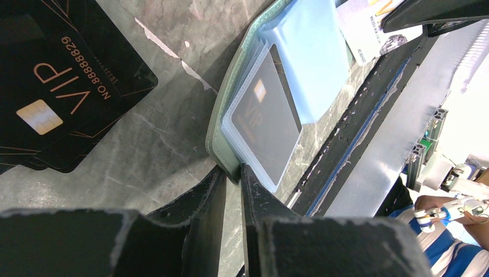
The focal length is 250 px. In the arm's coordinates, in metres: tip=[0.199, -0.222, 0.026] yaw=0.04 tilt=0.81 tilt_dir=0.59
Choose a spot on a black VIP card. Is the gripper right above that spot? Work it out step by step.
Black VIP card: pixel (58, 90)
Spot straight below the gripper: (213, 155)
Offset right in the picture: about -0.070 m
Offset up in the picture: about 0.061 m
Picture right, in the arm's axes = (cos(yaw), sin(yaw)) = (cos(0.04), sin(0.04)) = (0.999, 0.040)
Picture up, in the arm's axes = (-sin(yaw), cos(yaw)) = (-0.040, 0.999)
Move = offset right * picture right + offset up * picture up = -0.070 * (0.999, 0.040) + 0.061 * (-0.040, 0.999) = (-0.072, 0.058) m
New position = tip + move = (0.199, -0.222) + (-0.072, 0.058) = (0.127, -0.164) m
Distance to move = sqrt((-0.072)^2 + 0.058^2) = 0.092 m
Lined up (within 0.02 m)? 0.092 >= 0.02, so no
